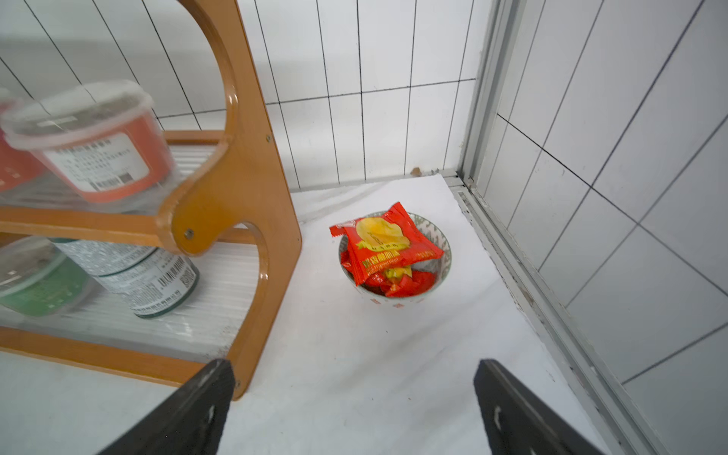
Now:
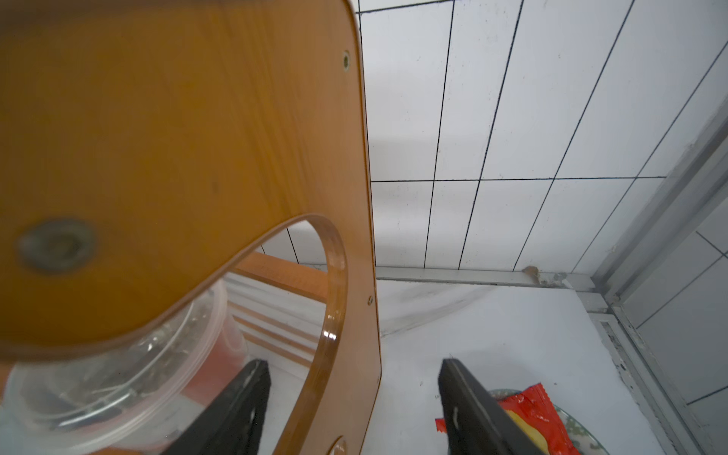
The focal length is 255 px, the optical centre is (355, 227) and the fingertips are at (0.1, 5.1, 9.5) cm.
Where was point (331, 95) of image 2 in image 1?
out of view
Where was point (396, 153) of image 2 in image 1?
[295, 74]
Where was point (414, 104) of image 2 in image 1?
[299, 28]
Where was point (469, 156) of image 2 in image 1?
[349, 71]
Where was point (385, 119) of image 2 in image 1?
[281, 44]
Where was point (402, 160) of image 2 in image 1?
[301, 80]
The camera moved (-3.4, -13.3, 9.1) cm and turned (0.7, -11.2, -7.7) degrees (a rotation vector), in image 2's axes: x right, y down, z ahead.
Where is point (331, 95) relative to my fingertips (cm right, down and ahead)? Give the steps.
Same point in image 1: out of view, so can't triangulate
Depth: about 9.8 cm
Right of the camera: about -0.9 cm
Down from the camera: about -4.7 cm
From the fingertips = (right, down, depth) - fingertips = (-0.9, -4.7, 9.8) - (0.1, 5.1, 9.5) = (-1.0, -9.8, 0.3) cm
Between the fingers? no
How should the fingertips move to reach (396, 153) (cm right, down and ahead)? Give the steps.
Same point in image 1: (295, 74)
Lens distortion: small, but non-square pixels can throw off triangulation
Depth: about 29.7 cm
Right of the camera: about 4.8 cm
Down from the camera: about -8.0 cm
From the fingertips = (right, down, depth) - fingertips = (4.8, -8.0, 29.7) - (0.1, 5.1, 9.5) = (4.7, -13.1, 20.2) cm
Between the fingers? no
